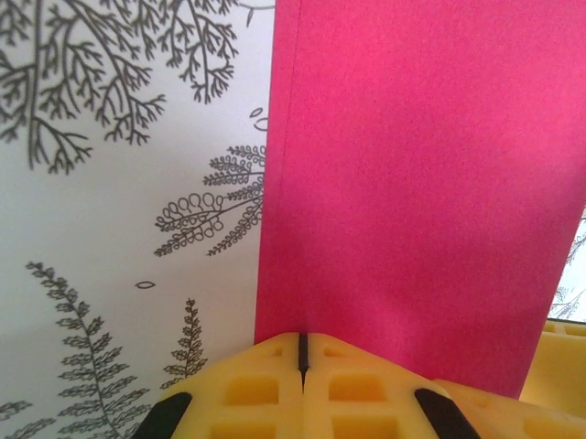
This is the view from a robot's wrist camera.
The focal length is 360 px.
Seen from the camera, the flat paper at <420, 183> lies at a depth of 3 inches.
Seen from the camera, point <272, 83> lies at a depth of 3 inches.
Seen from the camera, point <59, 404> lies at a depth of 3 inches.
